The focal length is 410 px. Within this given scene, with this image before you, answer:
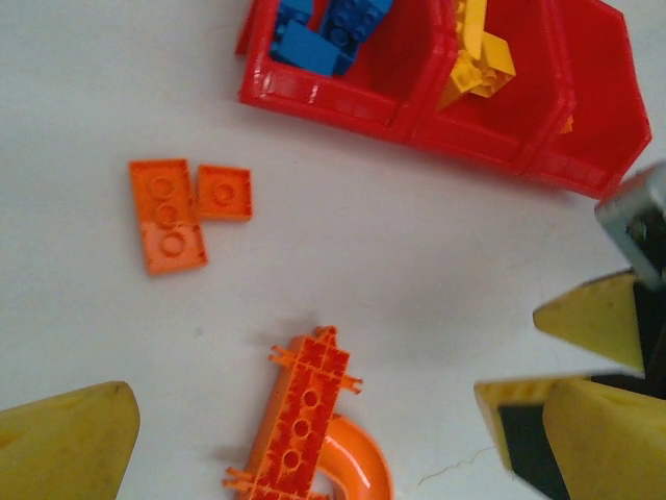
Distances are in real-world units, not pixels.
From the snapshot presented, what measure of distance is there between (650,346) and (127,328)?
0.940ft

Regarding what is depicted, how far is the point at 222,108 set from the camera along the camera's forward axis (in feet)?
0.883

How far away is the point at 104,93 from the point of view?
0.238 metres

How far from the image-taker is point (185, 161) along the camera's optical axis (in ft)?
0.774

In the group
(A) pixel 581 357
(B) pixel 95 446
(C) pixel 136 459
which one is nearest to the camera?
(B) pixel 95 446

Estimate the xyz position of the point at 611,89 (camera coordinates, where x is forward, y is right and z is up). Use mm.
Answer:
(392, 269, 155)

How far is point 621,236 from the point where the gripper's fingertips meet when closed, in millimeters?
135

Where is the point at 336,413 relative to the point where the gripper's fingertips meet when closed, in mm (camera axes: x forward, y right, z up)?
(162, 0, -67)

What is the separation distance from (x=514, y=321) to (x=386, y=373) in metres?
0.136

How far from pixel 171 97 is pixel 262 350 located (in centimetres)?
16.7

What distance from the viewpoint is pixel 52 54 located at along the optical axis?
0.230 meters

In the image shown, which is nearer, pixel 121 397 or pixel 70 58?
pixel 121 397

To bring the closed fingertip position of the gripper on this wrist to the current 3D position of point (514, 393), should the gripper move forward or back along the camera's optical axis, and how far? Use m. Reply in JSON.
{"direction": "forward", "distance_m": 0.089}

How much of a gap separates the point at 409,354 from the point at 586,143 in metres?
0.295

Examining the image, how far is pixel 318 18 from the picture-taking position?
32.0 cm

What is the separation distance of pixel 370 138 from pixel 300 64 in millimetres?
83

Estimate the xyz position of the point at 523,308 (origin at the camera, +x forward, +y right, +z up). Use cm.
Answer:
(35.3, 16.5, -5.1)

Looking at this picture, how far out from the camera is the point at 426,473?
274mm

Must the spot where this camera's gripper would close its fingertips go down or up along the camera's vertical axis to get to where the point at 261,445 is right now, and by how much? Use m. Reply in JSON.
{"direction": "down", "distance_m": 0.070}

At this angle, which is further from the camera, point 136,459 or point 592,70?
point 592,70

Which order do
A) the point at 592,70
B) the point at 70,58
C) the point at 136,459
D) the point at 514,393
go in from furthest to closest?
1. the point at 592,70
2. the point at 70,58
3. the point at 136,459
4. the point at 514,393

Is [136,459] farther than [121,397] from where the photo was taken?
Yes

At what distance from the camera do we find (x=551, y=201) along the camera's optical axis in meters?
0.405

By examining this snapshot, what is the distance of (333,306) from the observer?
0.272 metres

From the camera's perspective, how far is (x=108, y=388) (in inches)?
3.44

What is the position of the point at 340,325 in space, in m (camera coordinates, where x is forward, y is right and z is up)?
(0.271, 0.005, -0.050)

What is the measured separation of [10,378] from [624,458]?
0.768 feet
